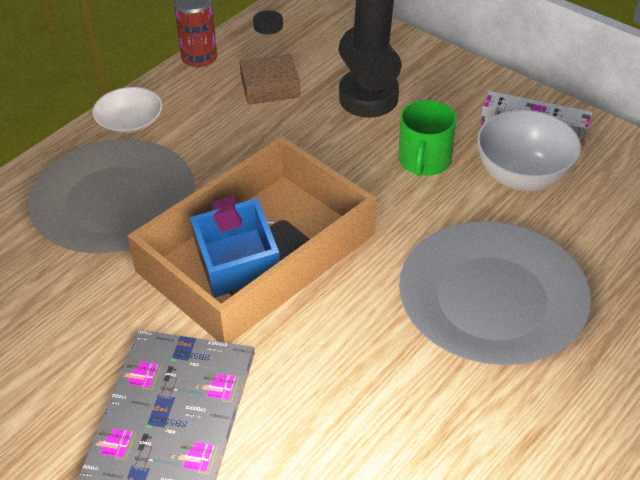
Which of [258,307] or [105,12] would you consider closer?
[258,307]

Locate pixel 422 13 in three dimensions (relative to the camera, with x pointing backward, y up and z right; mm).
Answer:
(-1881, 424, 192)

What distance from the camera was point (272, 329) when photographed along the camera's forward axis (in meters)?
1.389

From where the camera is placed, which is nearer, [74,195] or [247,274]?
[247,274]

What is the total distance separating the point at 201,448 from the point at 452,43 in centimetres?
97.2

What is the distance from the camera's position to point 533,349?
1.339 metres

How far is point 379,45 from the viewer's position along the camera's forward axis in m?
1.622

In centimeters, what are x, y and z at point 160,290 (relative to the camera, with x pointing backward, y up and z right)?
(-143.4, -7.2, -22.8)

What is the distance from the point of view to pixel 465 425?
4.187 feet

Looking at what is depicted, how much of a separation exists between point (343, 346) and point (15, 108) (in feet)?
6.212

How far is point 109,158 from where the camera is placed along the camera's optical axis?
162.7cm

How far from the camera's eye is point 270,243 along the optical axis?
1.395 metres

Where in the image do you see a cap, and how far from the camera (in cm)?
(268,22), 187.4 cm

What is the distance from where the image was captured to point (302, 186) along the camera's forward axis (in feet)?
5.165

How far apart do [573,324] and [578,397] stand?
0.108 meters

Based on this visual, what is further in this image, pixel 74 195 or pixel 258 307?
pixel 74 195

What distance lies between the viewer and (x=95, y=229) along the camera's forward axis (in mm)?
1523

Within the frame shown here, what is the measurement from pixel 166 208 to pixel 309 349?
1.140 ft
